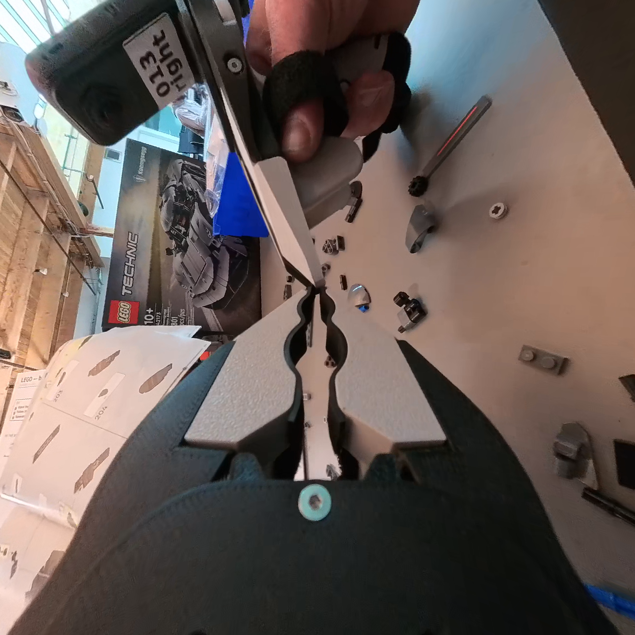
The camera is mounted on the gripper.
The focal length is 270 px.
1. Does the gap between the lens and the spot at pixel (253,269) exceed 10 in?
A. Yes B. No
A
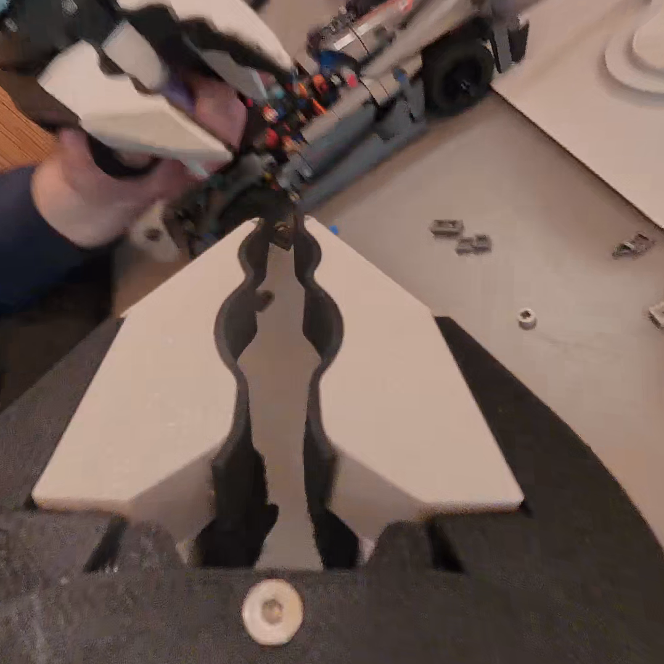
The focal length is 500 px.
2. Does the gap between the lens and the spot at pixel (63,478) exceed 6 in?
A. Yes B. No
B
